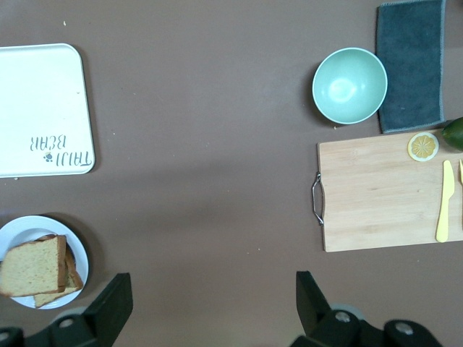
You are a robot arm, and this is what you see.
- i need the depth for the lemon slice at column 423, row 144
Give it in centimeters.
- Looks like 54.8 centimeters.
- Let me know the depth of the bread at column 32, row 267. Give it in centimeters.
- Roughly 58.4 centimeters from the viewpoint.
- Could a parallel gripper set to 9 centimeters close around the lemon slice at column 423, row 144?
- Yes.
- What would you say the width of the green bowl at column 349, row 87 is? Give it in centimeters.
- Around 13.0 centimeters, I'd say.
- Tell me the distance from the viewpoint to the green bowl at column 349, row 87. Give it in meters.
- 0.541 meters, roughly.
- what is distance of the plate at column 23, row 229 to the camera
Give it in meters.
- I'd estimate 0.610 meters.
